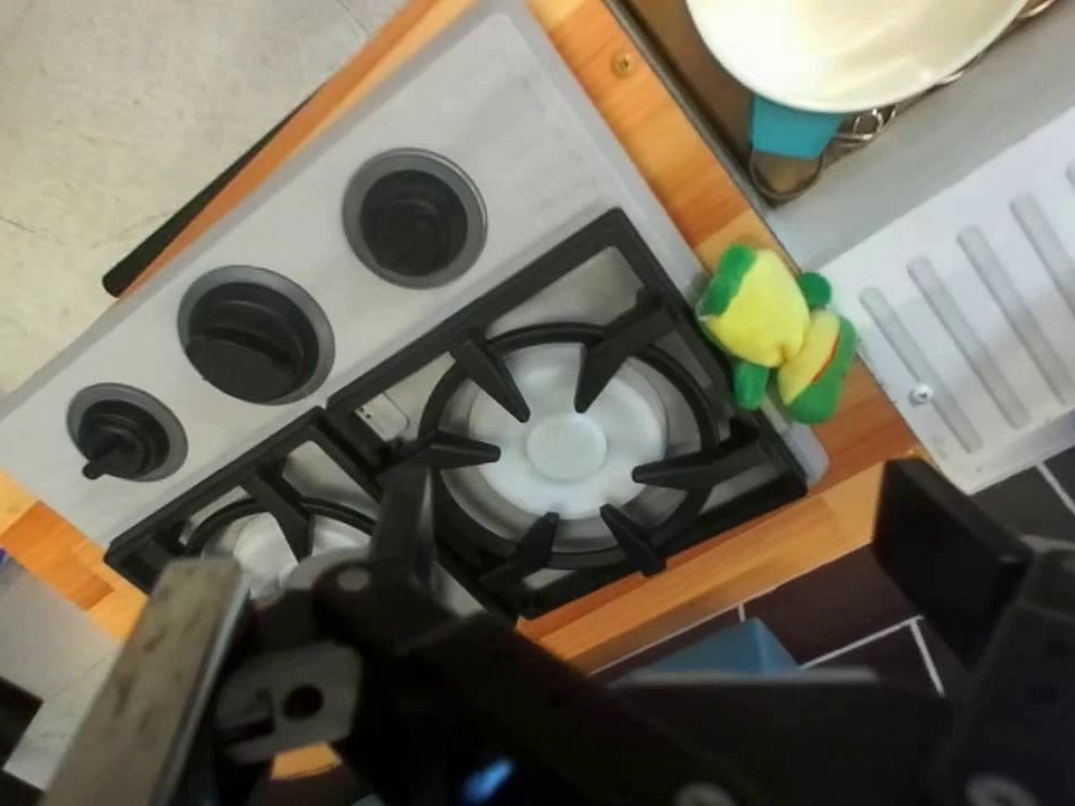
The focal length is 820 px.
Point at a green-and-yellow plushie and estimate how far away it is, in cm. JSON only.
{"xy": [764, 315], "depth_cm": 27.3}
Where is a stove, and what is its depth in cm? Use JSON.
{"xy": [405, 376], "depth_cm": 29.9}
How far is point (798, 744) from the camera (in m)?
0.081
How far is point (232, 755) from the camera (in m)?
0.090
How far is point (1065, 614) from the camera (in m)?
0.094
